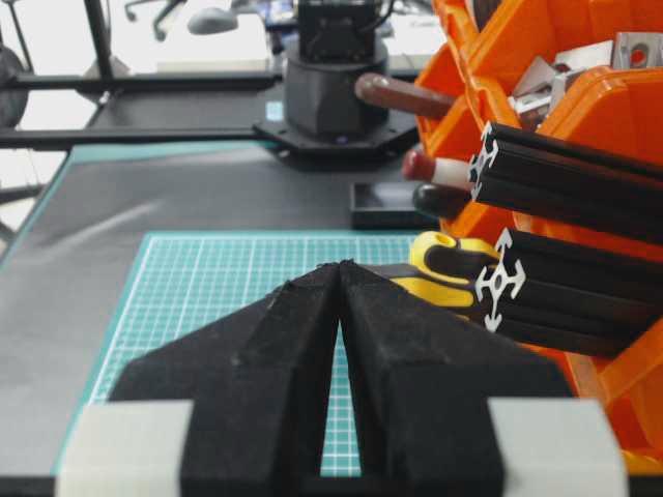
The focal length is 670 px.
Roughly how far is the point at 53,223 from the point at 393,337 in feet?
1.94

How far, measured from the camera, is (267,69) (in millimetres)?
883

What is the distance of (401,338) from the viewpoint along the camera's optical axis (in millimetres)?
98

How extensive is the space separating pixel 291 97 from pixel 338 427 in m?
0.39

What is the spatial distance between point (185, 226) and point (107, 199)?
0.318 ft

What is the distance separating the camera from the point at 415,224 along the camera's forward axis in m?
0.61

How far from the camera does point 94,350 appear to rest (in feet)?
1.64

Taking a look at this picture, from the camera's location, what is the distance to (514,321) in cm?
20.2

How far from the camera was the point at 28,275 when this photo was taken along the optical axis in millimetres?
567

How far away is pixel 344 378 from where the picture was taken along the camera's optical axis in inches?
18.16

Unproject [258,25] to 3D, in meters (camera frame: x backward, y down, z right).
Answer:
(-0.994, -0.344, -0.102)

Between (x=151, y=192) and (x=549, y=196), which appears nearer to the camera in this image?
(x=549, y=196)

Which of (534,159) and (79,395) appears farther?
(79,395)

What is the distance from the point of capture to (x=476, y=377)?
0.08 meters

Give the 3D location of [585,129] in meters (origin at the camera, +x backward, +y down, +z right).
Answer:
(-0.222, -0.042, 0.085)

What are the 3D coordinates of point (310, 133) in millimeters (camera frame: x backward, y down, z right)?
(-700, -130, -18)

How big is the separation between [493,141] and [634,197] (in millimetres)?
47

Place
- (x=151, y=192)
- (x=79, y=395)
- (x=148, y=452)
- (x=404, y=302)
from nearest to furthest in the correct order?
1. (x=148, y=452)
2. (x=404, y=302)
3. (x=79, y=395)
4. (x=151, y=192)

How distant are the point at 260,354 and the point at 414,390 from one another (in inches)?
0.80

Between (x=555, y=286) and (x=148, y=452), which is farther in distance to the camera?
(x=555, y=286)

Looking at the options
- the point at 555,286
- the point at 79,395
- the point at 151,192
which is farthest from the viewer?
the point at 151,192

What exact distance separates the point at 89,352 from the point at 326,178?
29.0 centimetres

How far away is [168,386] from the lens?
0.08 m
